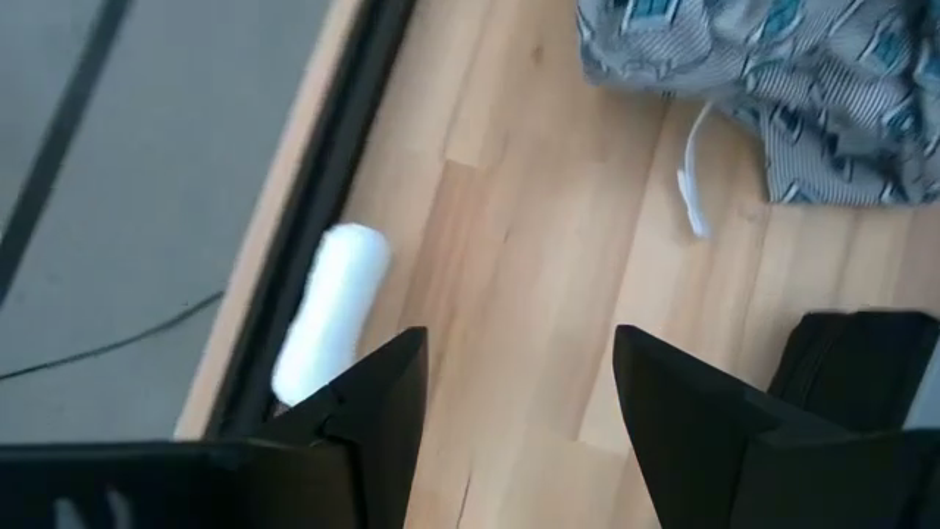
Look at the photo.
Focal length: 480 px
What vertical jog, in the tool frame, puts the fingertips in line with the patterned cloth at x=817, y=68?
up: 6.5 cm
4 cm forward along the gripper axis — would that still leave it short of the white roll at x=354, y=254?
yes
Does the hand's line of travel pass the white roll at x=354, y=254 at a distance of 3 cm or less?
no
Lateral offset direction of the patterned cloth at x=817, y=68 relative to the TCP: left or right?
right
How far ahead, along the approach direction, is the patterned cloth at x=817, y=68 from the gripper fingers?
approximately 7.4 cm
